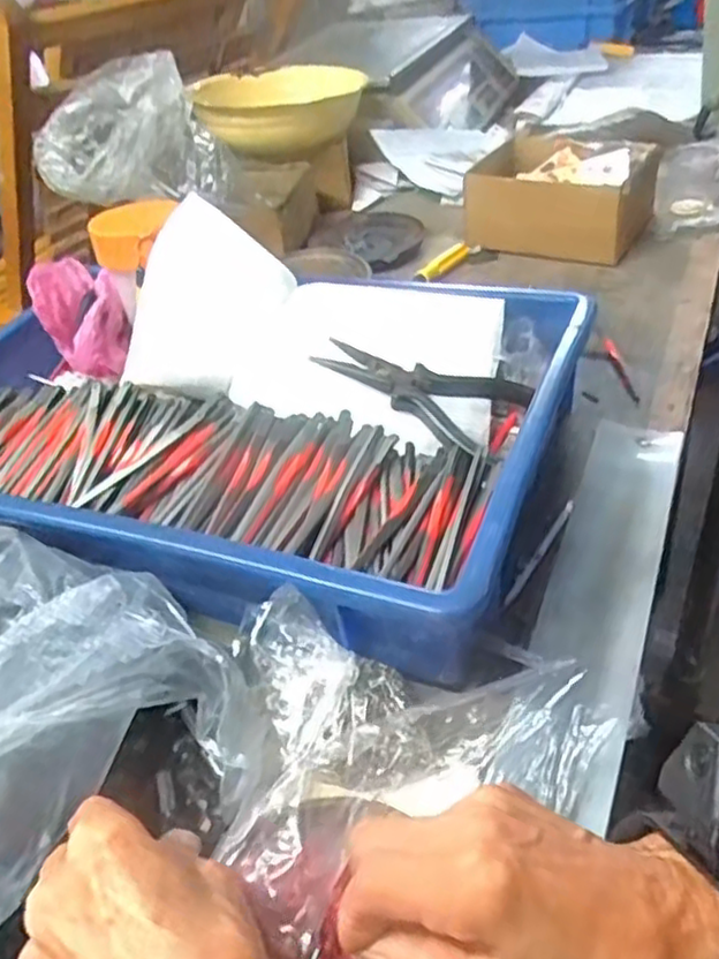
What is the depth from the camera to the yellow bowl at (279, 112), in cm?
83.3
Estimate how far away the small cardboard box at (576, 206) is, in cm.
71.0
